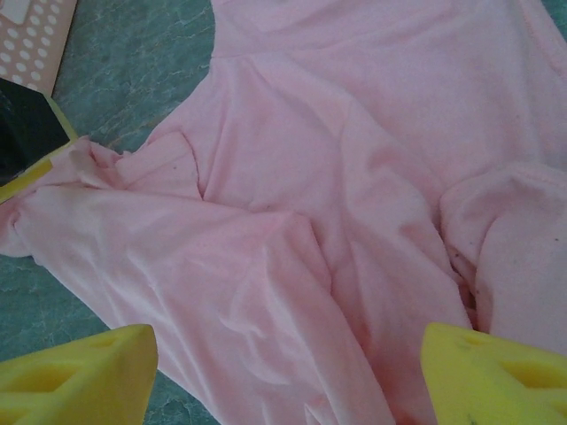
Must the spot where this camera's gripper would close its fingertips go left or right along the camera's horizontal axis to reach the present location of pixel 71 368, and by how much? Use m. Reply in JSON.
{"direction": "left", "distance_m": 0.045}

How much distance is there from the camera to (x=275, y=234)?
7.94 inches

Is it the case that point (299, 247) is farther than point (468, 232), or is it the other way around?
point (299, 247)

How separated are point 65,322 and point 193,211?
0.16m

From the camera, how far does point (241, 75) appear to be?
10.91 inches

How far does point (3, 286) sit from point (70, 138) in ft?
0.68

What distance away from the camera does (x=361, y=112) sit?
21.4cm

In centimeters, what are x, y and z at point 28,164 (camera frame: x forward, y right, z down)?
(20.4, -15.4, -2.7)

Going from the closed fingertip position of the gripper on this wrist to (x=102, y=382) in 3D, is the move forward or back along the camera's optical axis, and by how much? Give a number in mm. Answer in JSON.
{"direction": "back", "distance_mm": 25}

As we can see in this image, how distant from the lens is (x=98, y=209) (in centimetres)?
26.5

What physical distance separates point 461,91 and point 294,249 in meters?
0.13

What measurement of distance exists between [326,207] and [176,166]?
5.09 inches

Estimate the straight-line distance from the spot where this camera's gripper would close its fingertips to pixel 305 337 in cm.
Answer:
8.7

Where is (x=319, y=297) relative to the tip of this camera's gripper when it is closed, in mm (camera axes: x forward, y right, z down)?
(92, 17, 12)

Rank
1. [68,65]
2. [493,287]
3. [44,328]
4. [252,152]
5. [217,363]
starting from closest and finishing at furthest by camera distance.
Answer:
1. [493,287]
2. [217,363]
3. [252,152]
4. [44,328]
5. [68,65]

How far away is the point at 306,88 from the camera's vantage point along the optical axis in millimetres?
246

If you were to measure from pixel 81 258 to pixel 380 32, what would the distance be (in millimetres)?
275

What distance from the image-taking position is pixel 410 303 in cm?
17.3

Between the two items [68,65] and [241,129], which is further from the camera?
[68,65]

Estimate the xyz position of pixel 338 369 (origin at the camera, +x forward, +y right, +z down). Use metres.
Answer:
(0.168, 0.025, 0.078)

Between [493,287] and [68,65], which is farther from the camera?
[68,65]

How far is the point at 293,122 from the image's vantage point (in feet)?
0.80

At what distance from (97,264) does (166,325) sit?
3.10 inches

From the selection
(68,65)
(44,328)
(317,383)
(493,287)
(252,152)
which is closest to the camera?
(493,287)

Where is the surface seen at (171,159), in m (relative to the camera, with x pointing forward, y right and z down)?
(0.277, -0.093, -0.040)

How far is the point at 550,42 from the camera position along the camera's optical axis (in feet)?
0.61

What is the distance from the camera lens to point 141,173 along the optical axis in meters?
0.29
